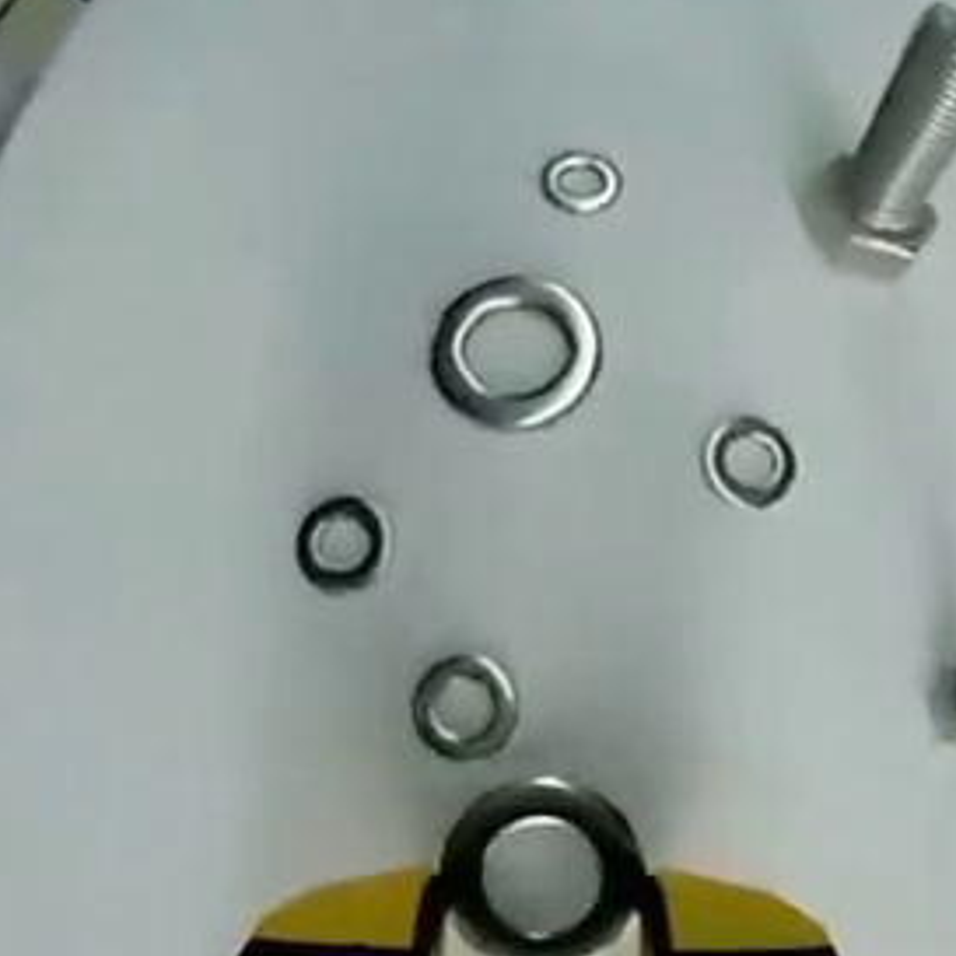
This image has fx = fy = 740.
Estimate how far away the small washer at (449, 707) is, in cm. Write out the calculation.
Real size ≈ 1.9 cm
Edges: (411, 707), (516, 707)
Size in the image = 516 − 411 = 105 px
Depth = focal length × real size / size in the image = 740 × 1.9 / 105 = 13.4 cm
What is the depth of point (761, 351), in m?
0.148
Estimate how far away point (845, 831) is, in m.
0.124
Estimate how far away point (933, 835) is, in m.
0.122
